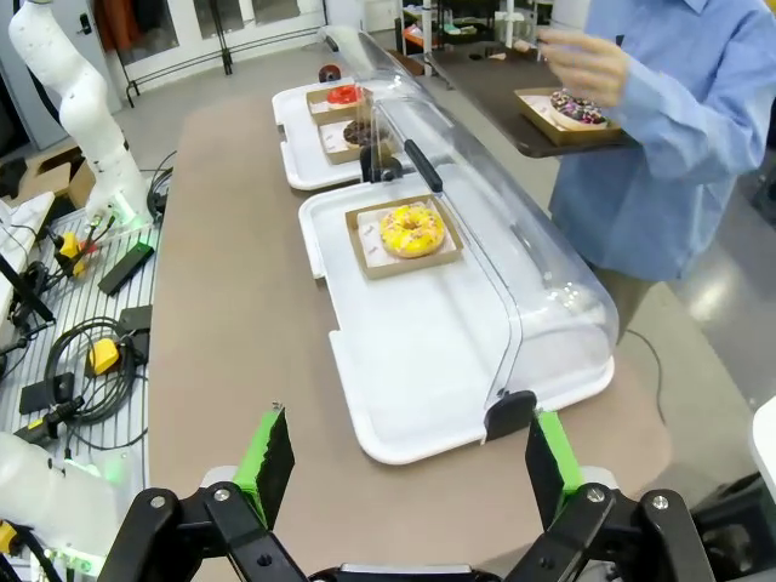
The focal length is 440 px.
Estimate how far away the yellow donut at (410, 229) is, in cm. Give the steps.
Actual size: about 9.1 cm
Opposite edges: (381, 232), (444, 232)
Size in pixels = 444 - 381 = 63 px
Depth = focal length * actual size / size in pixels = 440 * 9.1 / 63 = 63.6 cm
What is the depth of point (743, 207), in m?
2.021
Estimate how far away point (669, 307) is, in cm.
162.5
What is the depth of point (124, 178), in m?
0.918
